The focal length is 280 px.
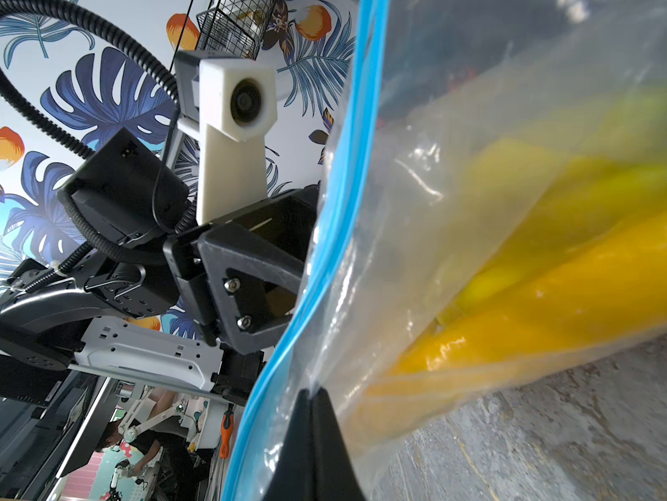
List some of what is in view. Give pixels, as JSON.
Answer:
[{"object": "blue zip strip", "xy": [344, 216]}]

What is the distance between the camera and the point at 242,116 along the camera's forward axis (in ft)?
0.448

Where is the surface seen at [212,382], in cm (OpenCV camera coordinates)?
(-18.9, 19.0, 43.0)

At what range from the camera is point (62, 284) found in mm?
276

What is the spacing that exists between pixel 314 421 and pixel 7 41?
0.882 m

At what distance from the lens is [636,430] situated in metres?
0.155

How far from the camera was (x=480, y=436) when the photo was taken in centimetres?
21.9

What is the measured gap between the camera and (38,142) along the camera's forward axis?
54.7 cm

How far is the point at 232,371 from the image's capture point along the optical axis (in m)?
0.452

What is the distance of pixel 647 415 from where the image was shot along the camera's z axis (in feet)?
0.502

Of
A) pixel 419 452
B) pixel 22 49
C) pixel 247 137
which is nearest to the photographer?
pixel 247 137

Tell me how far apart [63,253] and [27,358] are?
0.383 metres

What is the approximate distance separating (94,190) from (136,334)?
31.4 centimetres

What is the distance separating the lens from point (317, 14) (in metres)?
0.663

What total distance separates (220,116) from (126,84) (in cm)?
66.9

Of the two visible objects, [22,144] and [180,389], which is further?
[22,144]

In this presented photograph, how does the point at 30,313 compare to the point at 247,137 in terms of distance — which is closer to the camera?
the point at 247,137

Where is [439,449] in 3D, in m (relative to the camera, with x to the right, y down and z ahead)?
(0.087, 0.154, 0.244)
